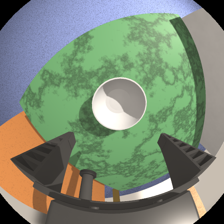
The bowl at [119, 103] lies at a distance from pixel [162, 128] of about 7.4 in.
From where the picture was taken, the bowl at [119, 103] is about 8.9 in away.
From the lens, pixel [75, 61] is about 7.0 in away.
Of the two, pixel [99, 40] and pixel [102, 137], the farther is pixel [102, 137].
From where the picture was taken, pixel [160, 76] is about 8.0 in away.
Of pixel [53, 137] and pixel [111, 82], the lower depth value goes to pixel [111, 82].
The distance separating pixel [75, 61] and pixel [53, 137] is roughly 10.8 in.
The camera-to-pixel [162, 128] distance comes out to 10.7 in.
